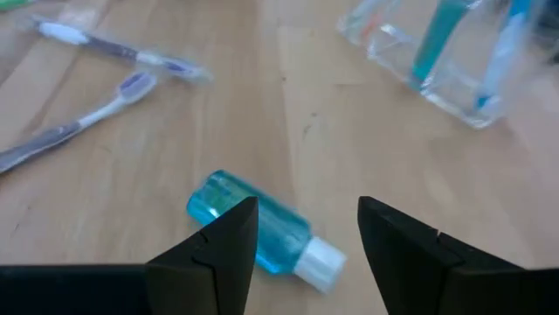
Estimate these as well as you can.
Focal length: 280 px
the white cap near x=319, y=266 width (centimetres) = 2.0
